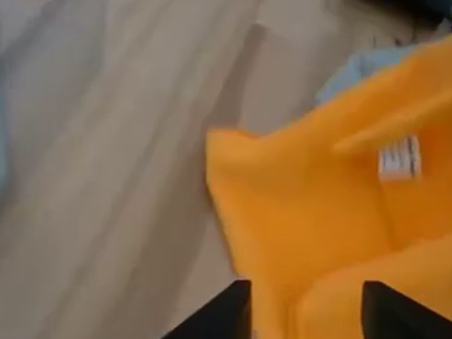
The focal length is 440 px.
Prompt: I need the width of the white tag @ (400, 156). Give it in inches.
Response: 0.9

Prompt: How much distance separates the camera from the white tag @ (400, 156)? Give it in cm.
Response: 24.1

